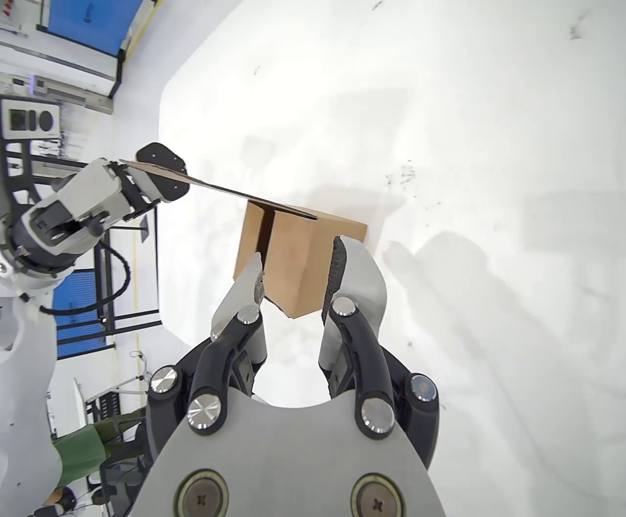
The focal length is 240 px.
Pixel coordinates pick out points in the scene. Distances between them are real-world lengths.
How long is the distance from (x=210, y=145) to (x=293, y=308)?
1.212 ft

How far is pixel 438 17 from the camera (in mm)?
167

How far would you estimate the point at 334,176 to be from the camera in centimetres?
24.4

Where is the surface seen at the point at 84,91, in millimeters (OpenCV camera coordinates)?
(-2336, -1826, 2492)

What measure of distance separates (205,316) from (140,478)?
1816 millimetres

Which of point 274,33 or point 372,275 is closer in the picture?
point 372,275

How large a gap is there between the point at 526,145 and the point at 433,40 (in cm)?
11.4

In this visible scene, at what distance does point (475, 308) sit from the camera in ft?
0.53

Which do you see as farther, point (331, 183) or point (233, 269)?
point (233, 269)

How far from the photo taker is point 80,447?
1365 mm

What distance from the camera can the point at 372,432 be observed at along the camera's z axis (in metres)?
0.05

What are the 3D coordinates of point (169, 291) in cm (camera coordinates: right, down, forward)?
(-30.0, 9.2, 56.8)

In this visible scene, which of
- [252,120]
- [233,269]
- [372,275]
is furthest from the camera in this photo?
[233,269]

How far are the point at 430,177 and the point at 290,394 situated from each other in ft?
0.94

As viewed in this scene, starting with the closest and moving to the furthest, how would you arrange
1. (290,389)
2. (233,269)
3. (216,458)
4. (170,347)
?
(216,458) < (290,389) < (233,269) < (170,347)

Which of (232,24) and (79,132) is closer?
(232,24)

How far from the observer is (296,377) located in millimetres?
288

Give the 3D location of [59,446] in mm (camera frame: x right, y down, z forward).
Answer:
(-1435, 1190, 1330)

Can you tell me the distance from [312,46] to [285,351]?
0.37 meters

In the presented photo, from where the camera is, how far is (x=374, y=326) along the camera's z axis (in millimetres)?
91

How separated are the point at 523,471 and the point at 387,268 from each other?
0.17 meters

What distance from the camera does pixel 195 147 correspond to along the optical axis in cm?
46.0

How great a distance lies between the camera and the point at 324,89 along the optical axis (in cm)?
24.9
